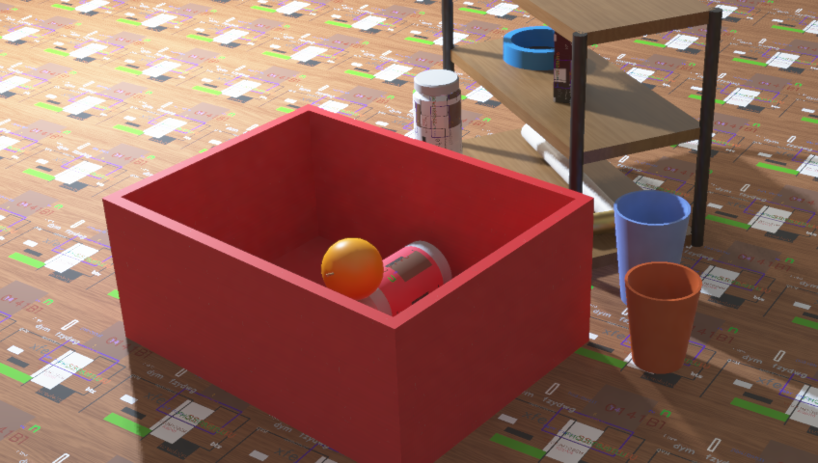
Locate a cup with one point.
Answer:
(649,236)

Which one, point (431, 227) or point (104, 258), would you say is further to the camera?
point (104, 258)

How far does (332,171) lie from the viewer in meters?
1.511

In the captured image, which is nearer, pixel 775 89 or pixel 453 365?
pixel 453 365

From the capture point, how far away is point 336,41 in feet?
7.139

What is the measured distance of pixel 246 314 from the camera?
1224 mm

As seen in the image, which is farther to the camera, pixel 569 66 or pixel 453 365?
pixel 569 66

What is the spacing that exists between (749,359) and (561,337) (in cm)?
19.5

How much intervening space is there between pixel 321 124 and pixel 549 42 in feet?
1.216

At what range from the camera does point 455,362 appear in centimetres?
117.1

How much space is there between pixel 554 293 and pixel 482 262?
129mm

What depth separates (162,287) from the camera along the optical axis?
4.290 feet

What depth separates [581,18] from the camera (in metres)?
1.381

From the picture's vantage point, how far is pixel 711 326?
1.375 meters

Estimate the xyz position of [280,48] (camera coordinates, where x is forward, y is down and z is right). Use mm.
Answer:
(2158, -306, -216)

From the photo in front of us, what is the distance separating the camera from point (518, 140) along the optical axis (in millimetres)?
1768

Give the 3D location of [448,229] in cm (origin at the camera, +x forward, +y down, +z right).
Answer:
(141.8, -0.3, 4.3)

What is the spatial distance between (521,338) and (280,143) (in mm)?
399
